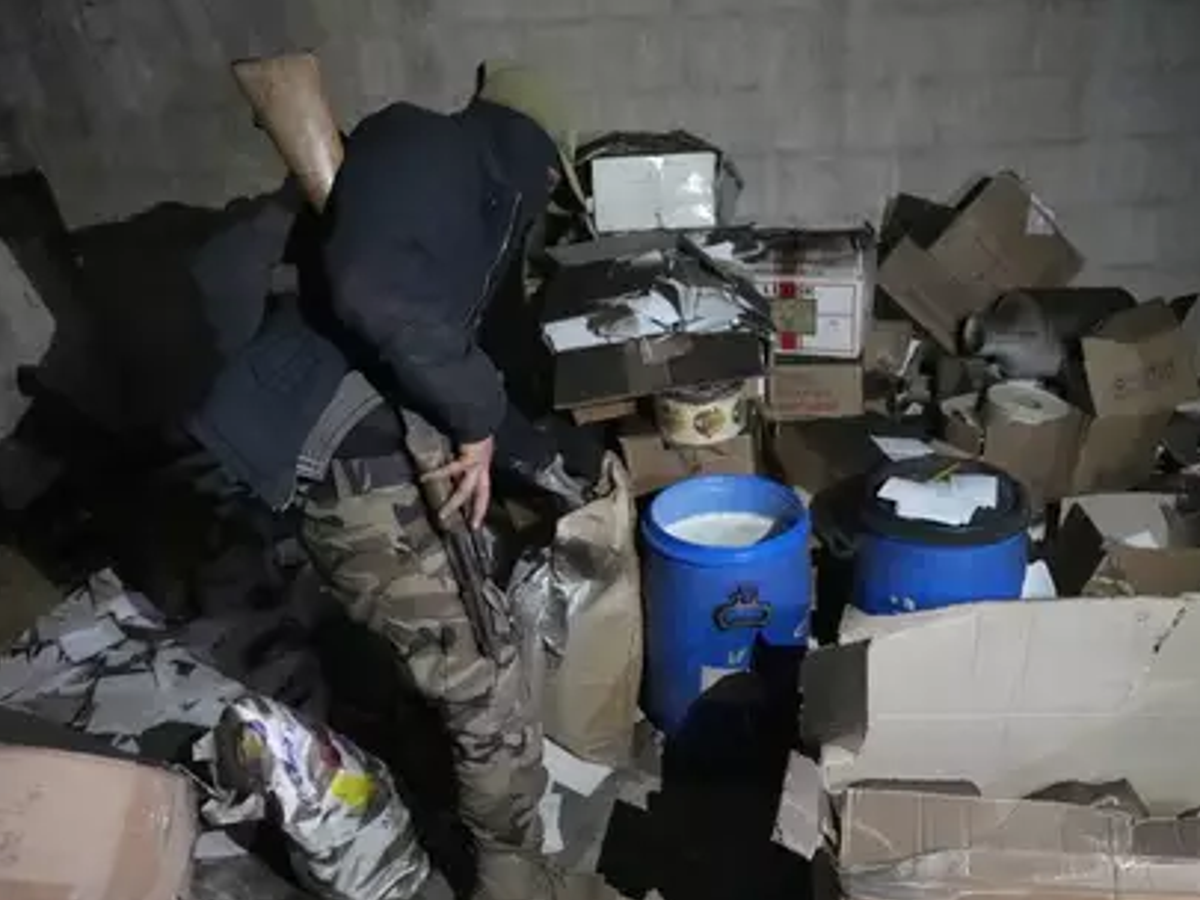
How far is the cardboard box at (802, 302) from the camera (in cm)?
259.2
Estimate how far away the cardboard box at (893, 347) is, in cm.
287.1
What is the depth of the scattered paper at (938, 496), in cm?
203.9
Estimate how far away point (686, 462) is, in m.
2.408
